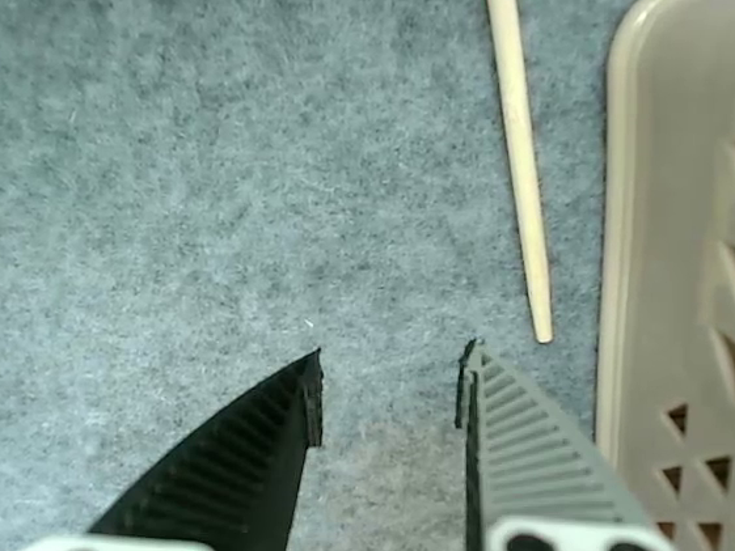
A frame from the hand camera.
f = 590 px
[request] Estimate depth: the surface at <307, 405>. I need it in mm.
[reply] About 122 millimeters.
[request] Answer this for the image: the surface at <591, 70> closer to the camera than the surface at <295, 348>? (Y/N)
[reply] Y.
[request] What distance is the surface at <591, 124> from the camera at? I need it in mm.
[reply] About 136 millimeters.
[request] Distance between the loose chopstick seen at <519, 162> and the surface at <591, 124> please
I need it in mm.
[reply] About 18 millimeters.
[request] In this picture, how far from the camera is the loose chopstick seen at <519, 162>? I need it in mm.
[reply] About 137 millimeters.
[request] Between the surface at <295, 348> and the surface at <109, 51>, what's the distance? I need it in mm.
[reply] About 82 millimeters.
